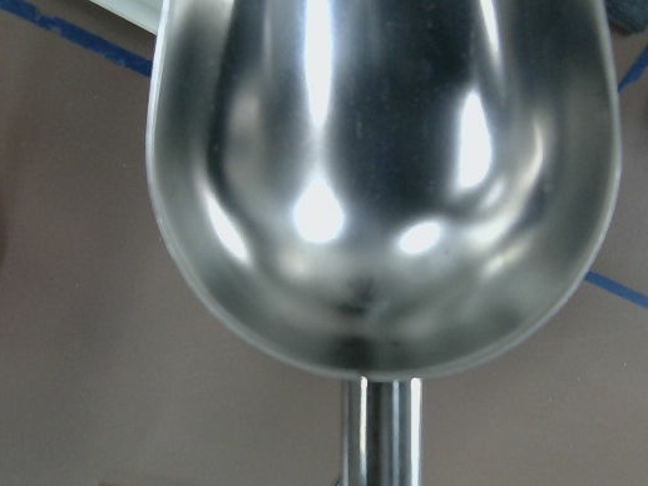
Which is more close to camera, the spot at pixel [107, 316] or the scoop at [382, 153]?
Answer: the scoop at [382, 153]
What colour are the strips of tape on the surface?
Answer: The strips of tape are blue.
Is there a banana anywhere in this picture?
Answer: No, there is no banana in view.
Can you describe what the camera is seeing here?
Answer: A shiny metal scoop fills most of the view, with its rounded bowl above and its handle running down to the bottom edge. Behind it is a plain brownish-grey surface marked with strips of blue tape. Parts of a pale object and a dark bluish one peek in at the top corners.
